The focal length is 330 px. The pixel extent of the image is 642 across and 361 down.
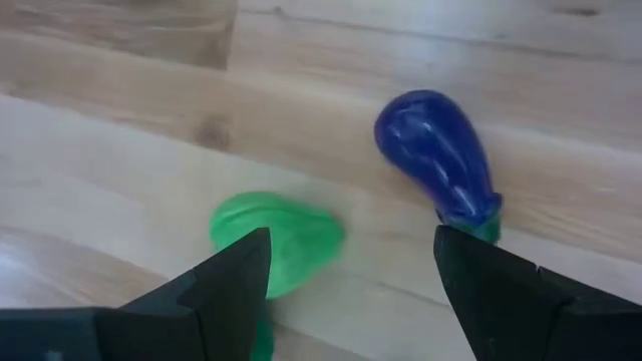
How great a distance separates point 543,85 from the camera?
0.14 m

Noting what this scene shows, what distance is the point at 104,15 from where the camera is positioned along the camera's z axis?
0.20 meters

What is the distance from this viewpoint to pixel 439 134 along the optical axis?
0.12 meters

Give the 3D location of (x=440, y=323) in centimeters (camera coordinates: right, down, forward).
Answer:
(5.9, 6.9, 16.0)

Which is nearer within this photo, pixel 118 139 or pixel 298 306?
pixel 298 306

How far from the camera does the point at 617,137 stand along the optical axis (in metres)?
0.13

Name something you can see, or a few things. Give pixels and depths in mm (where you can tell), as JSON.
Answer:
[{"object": "green pear", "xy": [276, 239]}, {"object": "purple eggplant", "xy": [439, 158], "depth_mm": 124}]

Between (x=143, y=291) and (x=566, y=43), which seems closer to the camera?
(x=566, y=43)

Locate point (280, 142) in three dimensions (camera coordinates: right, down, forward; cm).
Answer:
(-2.2, -2.1, 17.4)

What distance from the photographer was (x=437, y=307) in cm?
15.9

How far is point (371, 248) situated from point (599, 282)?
9.8 cm

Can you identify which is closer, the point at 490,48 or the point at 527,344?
the point at 527,344

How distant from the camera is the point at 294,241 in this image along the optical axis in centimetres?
13.9

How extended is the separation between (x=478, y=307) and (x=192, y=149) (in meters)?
0.17

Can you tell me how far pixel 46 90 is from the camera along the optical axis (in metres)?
0.22

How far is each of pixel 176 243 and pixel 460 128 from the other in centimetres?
17.3

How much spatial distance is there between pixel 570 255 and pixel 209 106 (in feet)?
0.63

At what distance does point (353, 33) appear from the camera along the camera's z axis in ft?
0.52
